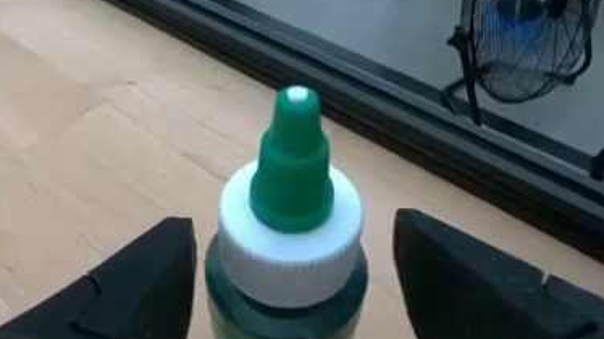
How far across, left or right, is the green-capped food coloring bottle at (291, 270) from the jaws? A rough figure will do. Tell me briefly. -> 3 millimeters to the left, more or less.
